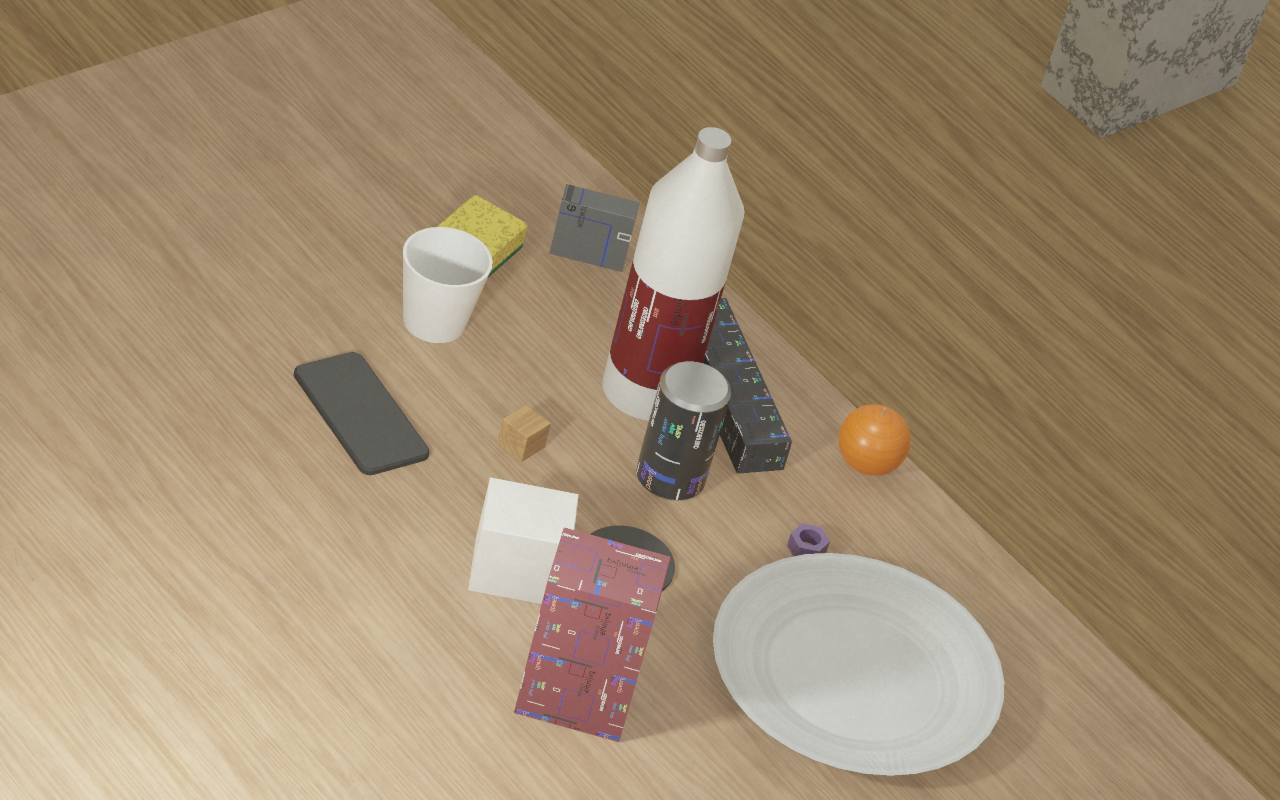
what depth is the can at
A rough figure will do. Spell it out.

Three hundred thirty-two centimetres.

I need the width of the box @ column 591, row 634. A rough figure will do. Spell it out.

Nine centimetres.

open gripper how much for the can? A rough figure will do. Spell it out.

Six centimetres.

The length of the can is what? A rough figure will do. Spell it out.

Thirteen centimetres.

